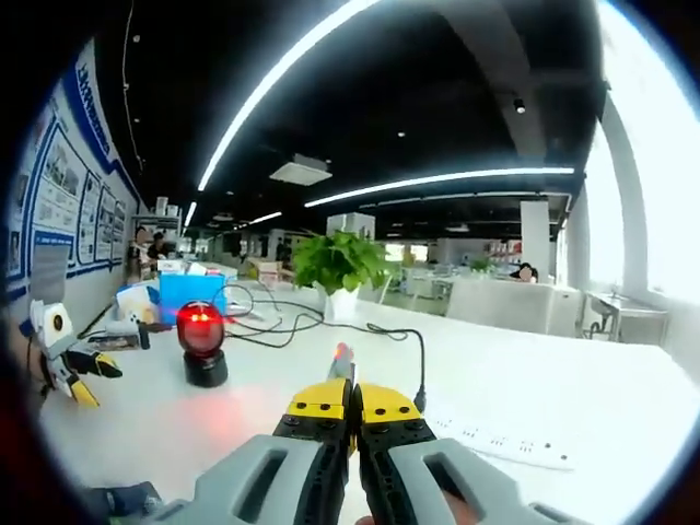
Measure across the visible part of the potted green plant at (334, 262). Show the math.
Physical size ≈ 23.5 cm
Endpoints: (309, 238), (359, 287)
Size in the image = √((359 − 309)² + (287 − 238)²) = 70 px
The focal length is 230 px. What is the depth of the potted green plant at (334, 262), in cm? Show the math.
Depth = focal length × physical size ÷ size in the image = 230 × 23.5 ÷ 70 = 77.2 cm
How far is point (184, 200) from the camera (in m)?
4.88
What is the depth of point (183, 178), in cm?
381.7
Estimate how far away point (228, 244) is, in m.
5.25
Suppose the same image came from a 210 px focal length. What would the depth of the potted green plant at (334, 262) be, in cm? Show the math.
Depth = focal length × physical size ÷ size in the image = 210 × 23.5 ÷ 70 = 70.5 cm
